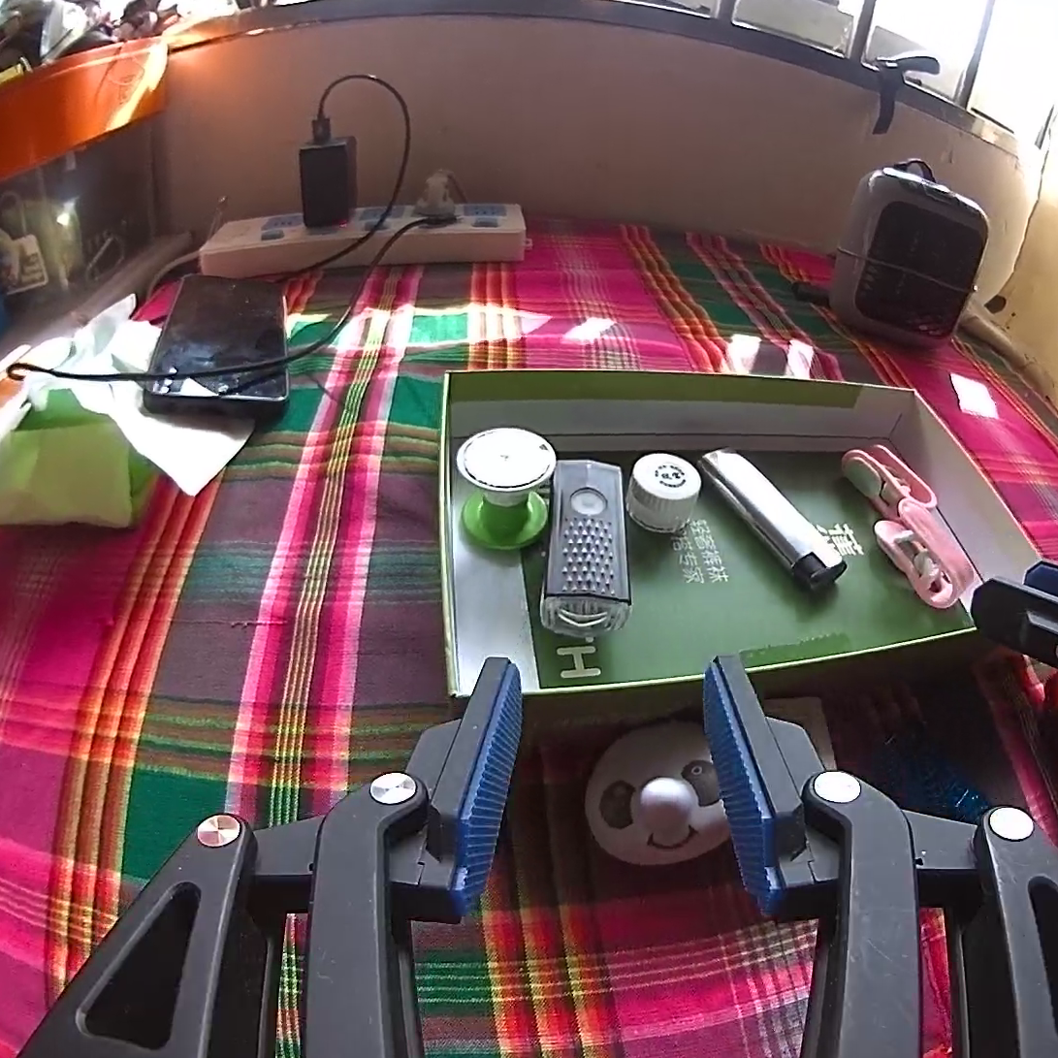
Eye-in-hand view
Q1. From this camera angle, which side of the small white cap at [665, 484] should you search to find the spool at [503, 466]: left or right?
A1. Left

Q2. Which side of the spool, right or left, should a spoon go if it must sit between the spool and the small white cap at [665, 484] in the picture?
A2. Right

